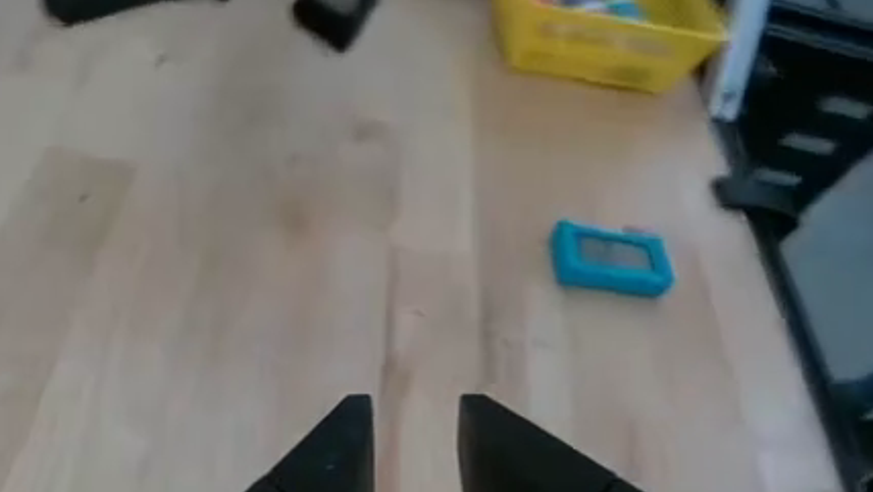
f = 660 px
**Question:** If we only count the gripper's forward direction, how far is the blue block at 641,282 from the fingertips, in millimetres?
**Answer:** 239

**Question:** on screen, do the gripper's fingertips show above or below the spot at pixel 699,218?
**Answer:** below

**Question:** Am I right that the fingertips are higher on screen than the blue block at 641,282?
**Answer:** no

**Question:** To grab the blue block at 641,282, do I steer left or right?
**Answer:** right

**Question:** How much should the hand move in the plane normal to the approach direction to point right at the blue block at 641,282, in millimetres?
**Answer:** right by 145 and down by 56

